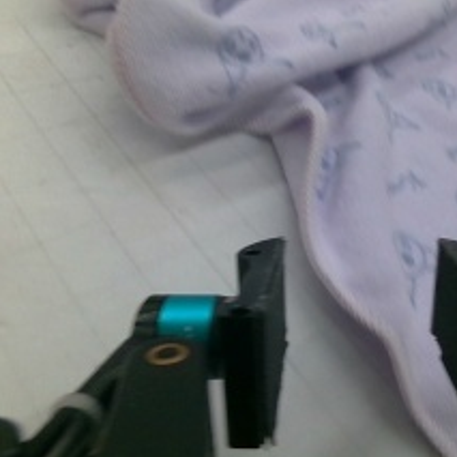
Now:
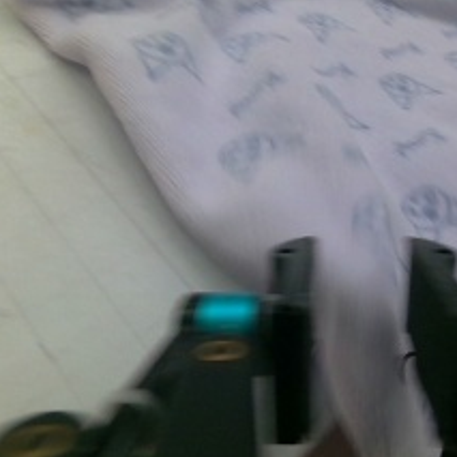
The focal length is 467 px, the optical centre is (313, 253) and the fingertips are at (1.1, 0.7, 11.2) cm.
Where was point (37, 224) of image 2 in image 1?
[126, 272]
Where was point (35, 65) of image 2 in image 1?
[115, 102]
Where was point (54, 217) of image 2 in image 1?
[142, 265]
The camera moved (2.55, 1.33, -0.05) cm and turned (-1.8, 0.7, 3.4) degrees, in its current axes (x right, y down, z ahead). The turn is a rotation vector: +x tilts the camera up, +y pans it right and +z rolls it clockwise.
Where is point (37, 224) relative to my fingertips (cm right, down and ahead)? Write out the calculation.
Match in image 1: (126, 272)
Lens distortion: small
With the camera's turn undone = (126, 272) rotated by (1.8, -0.7, -3.4) degrees = (121, 269)
Shift in x = 121 - 37 = 84 px
Pixels from centre = 121 - 313 = -192 px
Depth = (focal length * move right - pixels from centre * move ahead) / shift = (467 * 2.55 - (-192) * (-0.05)) / 84 = (1190.85 - 9.6) / 84 = 1181.25 / 84 = 14.1 cm
Right of the camera = (x - centre x) * depth / focal length = (37 - 313) * 14.1 / 467 = -8.3 cm
Down from the camera = (y - centre y) * depth / focal length = (224 - 253) * 14.1 / 467 = -0.9 cm
From the fingertips = (right, down, depth) - fingertips = (-8.3, -0.9, 14.1) - (1.1, 0.7, 11.2) = (-9.4, -1.6, 2.9) cm
Would the fingertips close on that exact spot? no
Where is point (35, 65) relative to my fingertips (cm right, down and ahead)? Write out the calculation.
Match in image 1: (115, 102)
Lens distortion: small
With the camera's turn undone = (115, 102) rotated by (1.8, -0.7, -3.4) degrees = (97, 97)
Shift in x = 97 - 35 = 62 px
Pixels from centre = 97 - 313 = -216 px
Depth = (focal length * move right - pixels from centre * move ahead) / shift = (467 * 2.55 - (-216) * (-0.05)) / 62 = (1190.85 - 10.8) / 62 = 1180.05 / 62 = 19.0 cm
Right of the camera ~ -11.5 cm
Down from the camera ~ -7.8 cm
From the fingertips = (right, down, depth) - fingertips = (-11.5, -7.8, 19.0) - (1.1, 0.7, 11.2) = (-12.6, -8.5, 7.8) cm
Would the fingertips close on that exact spot? no
